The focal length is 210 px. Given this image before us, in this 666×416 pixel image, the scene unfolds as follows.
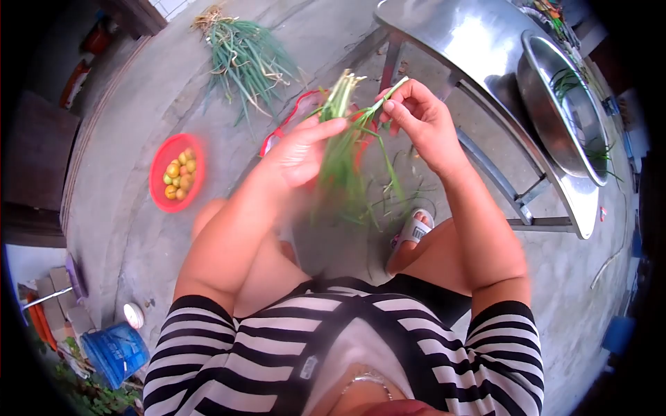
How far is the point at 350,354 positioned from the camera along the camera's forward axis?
0.192 meters

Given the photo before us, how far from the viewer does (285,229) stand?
2.428 feet

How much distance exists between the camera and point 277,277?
0.405m

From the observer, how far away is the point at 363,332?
217 mm

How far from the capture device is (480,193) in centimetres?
23.2

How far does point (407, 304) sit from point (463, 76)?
39.6 centimetres

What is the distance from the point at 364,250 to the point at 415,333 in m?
0.641

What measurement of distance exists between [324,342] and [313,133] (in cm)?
25.9

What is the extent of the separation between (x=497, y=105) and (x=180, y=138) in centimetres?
89.0

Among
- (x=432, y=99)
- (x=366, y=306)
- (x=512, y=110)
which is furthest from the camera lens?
(x=512, y=110)

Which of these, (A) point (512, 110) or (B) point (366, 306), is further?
(A) point (512, 110)

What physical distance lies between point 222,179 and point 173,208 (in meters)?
0.204

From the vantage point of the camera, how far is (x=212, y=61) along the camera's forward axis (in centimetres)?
55.6

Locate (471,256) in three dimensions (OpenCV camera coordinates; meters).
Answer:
(0.223, 0.080, 0.275)

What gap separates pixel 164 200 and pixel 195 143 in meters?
0.226

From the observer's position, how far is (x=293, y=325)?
0.220 m

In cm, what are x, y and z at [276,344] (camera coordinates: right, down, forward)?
(-5.8, 15.0, 19.1)

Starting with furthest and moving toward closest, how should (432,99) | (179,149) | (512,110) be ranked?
1. (179,149)
2. (512,110)
3. (432,99)

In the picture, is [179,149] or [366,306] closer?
[366,306]

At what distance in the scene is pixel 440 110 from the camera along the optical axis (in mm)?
218

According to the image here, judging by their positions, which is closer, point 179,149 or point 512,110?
point 512,110

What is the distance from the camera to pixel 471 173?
232mm

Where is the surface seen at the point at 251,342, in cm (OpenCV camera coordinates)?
(-8.3, 14.6, 18.3)
